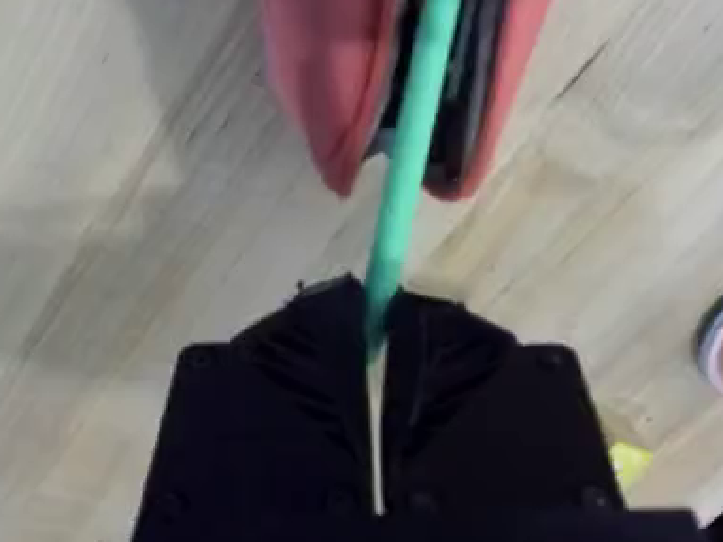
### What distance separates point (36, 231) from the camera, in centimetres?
Approximately 30.0 cm

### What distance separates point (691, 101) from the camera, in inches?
Approximately 12.4 in

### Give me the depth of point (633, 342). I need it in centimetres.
Approximately 38.5 cm

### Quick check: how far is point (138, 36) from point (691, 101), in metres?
Approximately 0.243 m

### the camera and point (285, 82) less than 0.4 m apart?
Yes

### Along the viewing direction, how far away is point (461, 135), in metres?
Approximately 0.222 m

